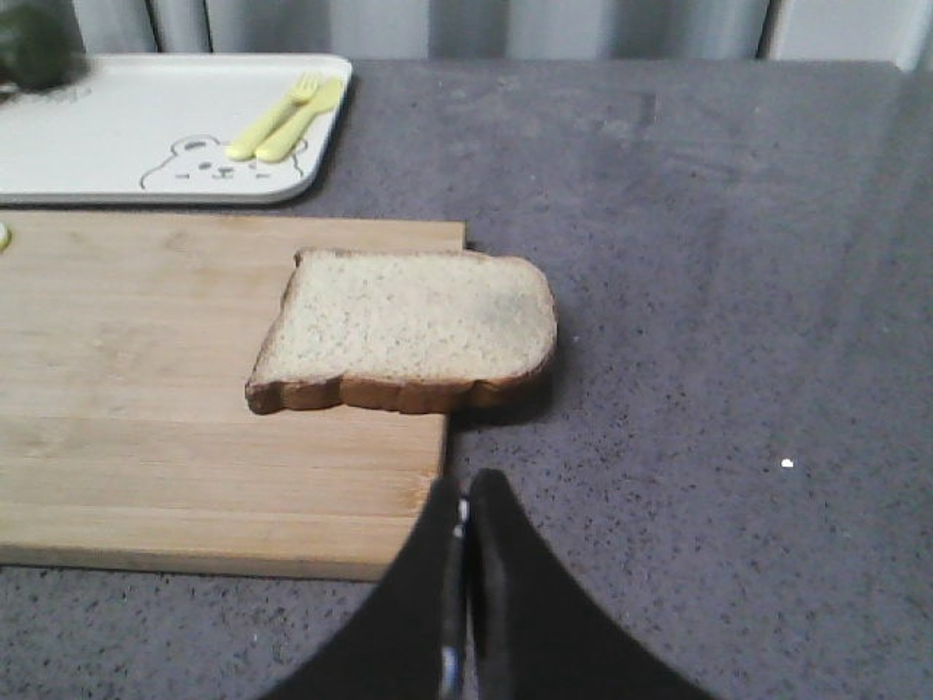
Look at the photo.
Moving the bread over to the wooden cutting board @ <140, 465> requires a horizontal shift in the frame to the left.
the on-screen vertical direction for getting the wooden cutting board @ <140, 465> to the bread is up
